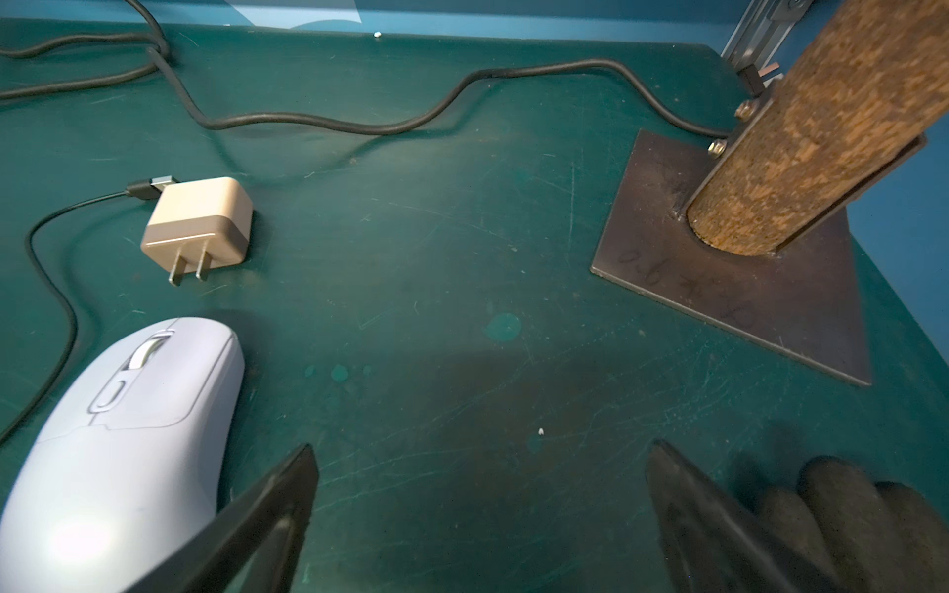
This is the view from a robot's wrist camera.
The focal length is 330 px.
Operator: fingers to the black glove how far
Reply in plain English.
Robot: Straight-line range from the fingertips to the black glove: 0.153 m.
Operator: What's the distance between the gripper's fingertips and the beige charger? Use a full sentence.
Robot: From the end effector fingertips to the beige charger it is 0.191 m.
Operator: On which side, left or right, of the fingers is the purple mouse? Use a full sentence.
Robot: The purple mouse lies to the gripper's left.
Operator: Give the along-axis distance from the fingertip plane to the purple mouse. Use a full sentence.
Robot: The remaining forward travel before the fingers are even with the purple mouse is 0.023 m.
